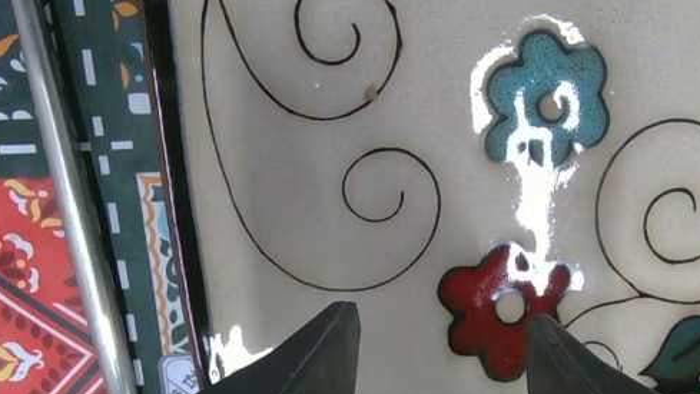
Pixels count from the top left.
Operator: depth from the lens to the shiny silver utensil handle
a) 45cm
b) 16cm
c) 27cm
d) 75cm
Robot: b) 16cm
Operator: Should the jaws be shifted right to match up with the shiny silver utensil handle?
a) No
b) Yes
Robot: a) No
